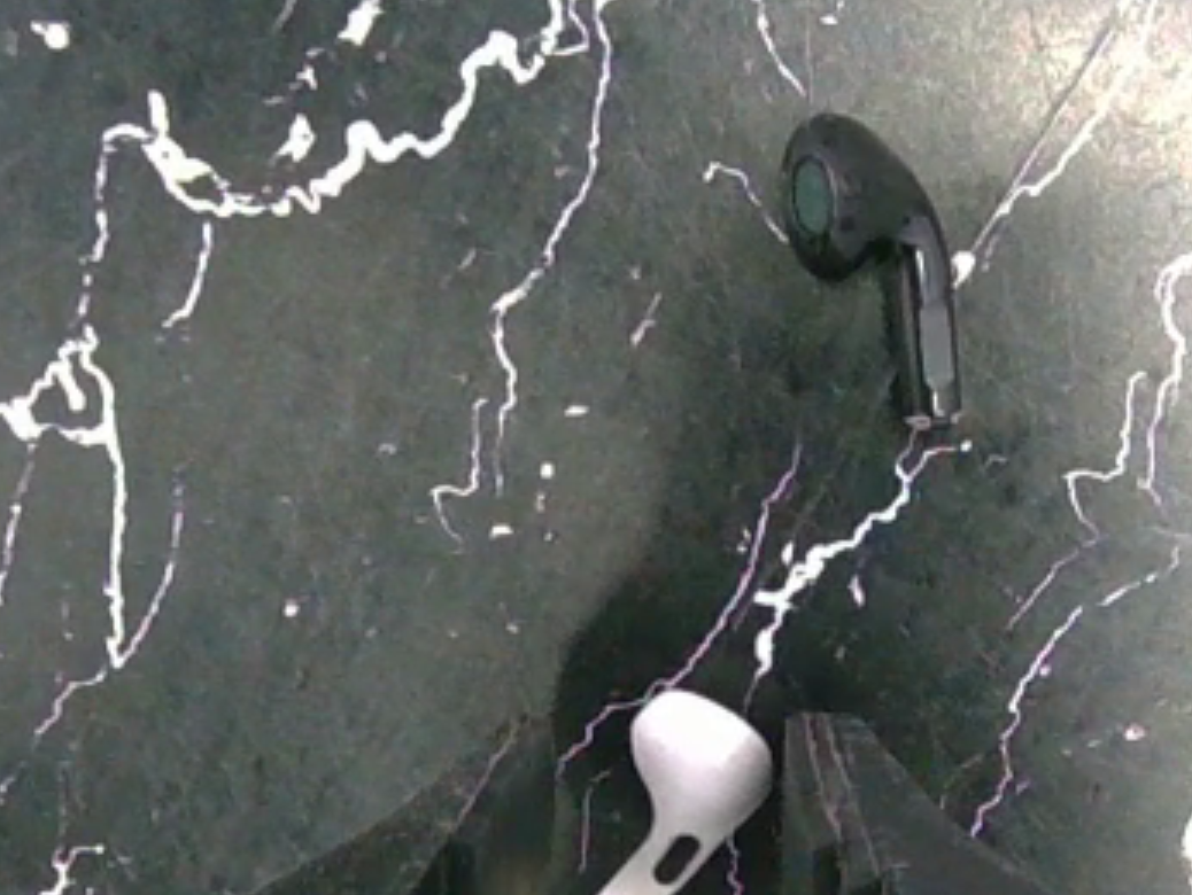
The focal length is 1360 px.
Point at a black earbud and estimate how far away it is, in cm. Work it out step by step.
Position in the image: (856, 204)
Opposite edges: (799, 128), (960, 377)
Size in pixels = sqrt((960 - 799)^2 + (377 - 128)^2) = 297 px
Real size ≈ 2.9 cm
Depth = focal length * real size / size in pixels = 1360 * 2.9 / 297 = 13.3 cm
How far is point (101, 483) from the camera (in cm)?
16.5
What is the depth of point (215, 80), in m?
0.150
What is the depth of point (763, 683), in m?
0.153
